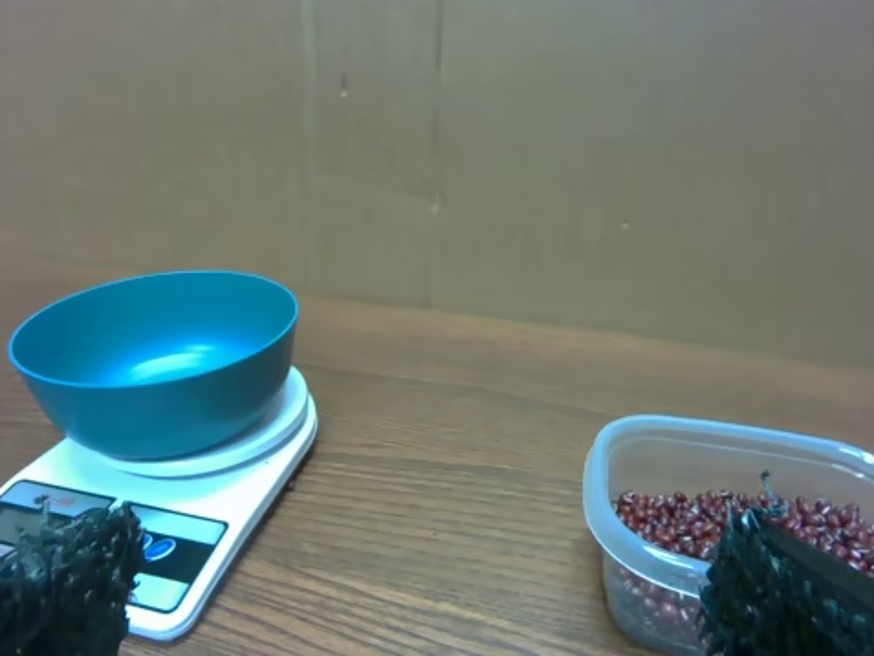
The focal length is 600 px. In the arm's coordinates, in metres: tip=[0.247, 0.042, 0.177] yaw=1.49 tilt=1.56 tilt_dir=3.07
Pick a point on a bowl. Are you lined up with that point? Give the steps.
Bowl: pixel (149, 360)
Spot straight below the gripper: below the picture
Error right in the picture ≈ -0.206 m
Error up in the picture ≈ 0.308 m
Picture right, in the arm's axes = (cos(yaw), sin(yaw)) = (cos(1.49), sin(1.49)) = (0.081, 0.997)
Picture up, in the arm's axes = (-sin(yaw), cos(yaw)) = (-0.997, 0.081)
Move = error right × picture right + error up × picture up = -0.206 × (0.081, 0.997) + 0.308 × (-0.997, 0.081) = (-0.324, -0.180) m
Goal = tip + move = (0.247, 0.042) + (-0.324, -0.180) = (-0.077, -0.138) m
Distance to move = √((-0.324)² + (-0.180)²) = 0.371 m
Lined up (within 0.02 m)? 0.371 ≥ 0.02, so no
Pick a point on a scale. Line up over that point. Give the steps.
Scale: pixel (202, 497)
Spot straight below the gripper: below the picture
Error right in the picture ≈ -0.128 m
Error up in the picture ≈ 0.193 m
Picture right, in the arm's axes = (cos(yaw), sin(yaw)) = (cos(1.49), sin(1.49)) = (0.081, 0.997)
Picture up, in the arm's axes = (-sin(yaw), cos(yaw)) = (-0.997, 0.081)
Move = error right × picture right + error up × picture up = -0.128 × (0.081, 0.997) + 0.193 × (-0.997, 0.081) = (-0.203, -0.112) m
Goal = tip + move = (0.247, 0.042) + (-0.203, -0.112) = (0.044, -0.070) m
Distance to move = √((-0.203)² + (-0.112)²) = 0.232 m
Lined up before moving (within 0.02 m)? 0.232 ≥ 0.02, so no
